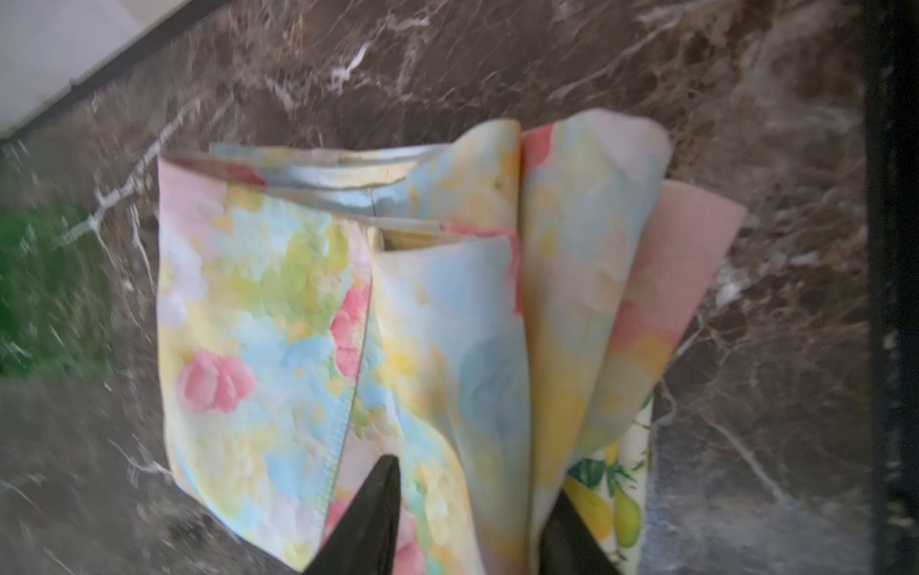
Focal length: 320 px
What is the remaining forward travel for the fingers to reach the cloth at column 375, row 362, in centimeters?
Roughly 4.0 cm.
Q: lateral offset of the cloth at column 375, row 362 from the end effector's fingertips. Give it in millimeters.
My estimate is 32 mm left.
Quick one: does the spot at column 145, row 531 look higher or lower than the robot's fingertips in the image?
In the image, the spot at column 145, row 531 appears lower than the robot's fingertips.
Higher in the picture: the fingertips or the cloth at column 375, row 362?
The cloth at column 375, row 362 is higher in the picture.
